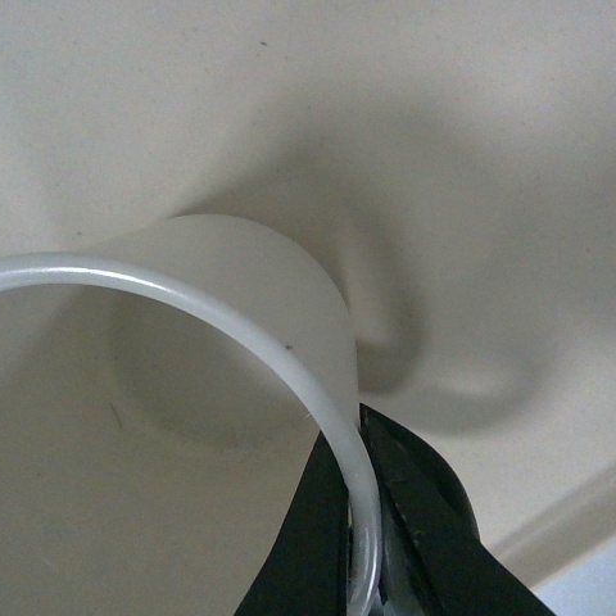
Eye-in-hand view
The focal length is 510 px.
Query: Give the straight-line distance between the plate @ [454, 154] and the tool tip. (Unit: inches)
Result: 3.4
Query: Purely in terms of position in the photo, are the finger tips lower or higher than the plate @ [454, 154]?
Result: lower
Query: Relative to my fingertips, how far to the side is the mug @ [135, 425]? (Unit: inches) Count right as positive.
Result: -2.3
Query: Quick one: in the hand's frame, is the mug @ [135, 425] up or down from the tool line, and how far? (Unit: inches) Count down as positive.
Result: 1.9
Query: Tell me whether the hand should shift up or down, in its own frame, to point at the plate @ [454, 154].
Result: up
